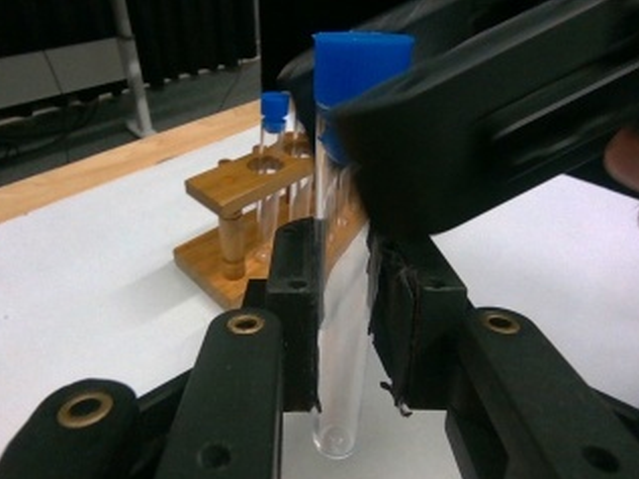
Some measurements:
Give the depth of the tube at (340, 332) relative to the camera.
3.3 inches
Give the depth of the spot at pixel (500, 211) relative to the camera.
15.4 inches
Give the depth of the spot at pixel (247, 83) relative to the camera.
94.1 inches
